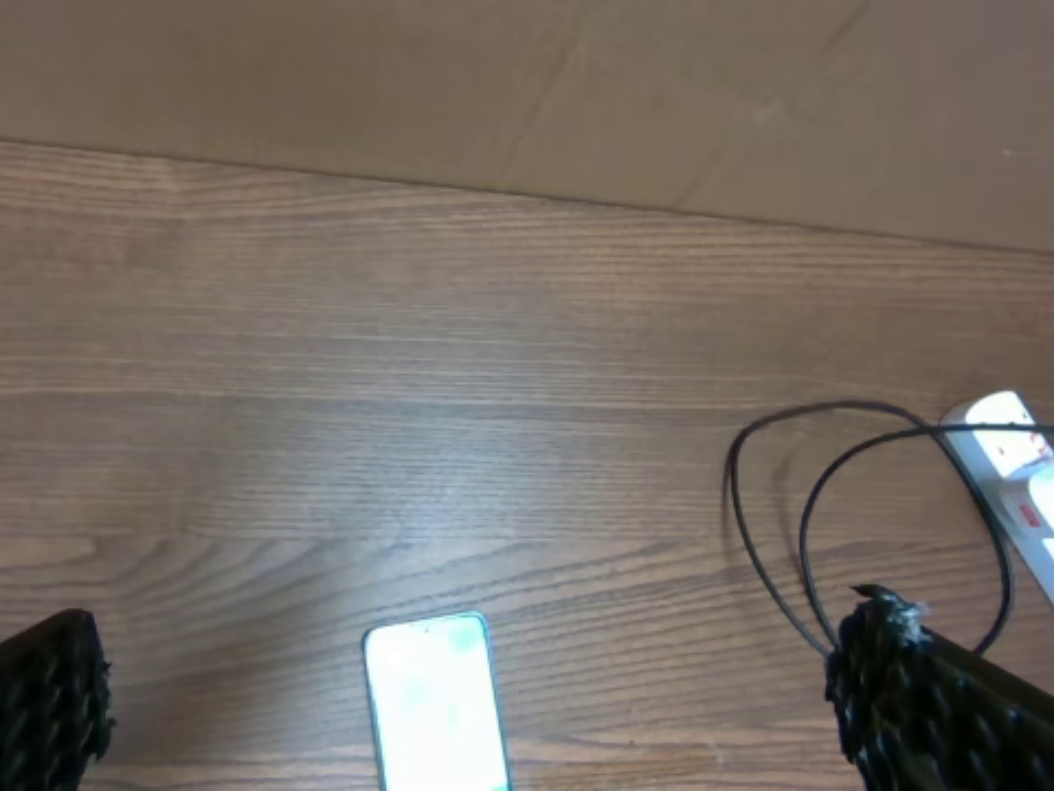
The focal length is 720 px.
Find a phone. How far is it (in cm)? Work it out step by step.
Position in the image: (440, 743)
Edge pixels: (374, 717), (494, 700)
Apparent size = √((494 - 374)² + (717 - 700)²) = 121 px
True size ≈ 7.3 cm
Distance = focal length · true size / apparent size = 720 · 7.3 / 121 = 43.4 cm
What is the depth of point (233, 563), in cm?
42.9
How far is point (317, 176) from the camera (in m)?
0.506
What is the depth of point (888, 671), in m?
0.085
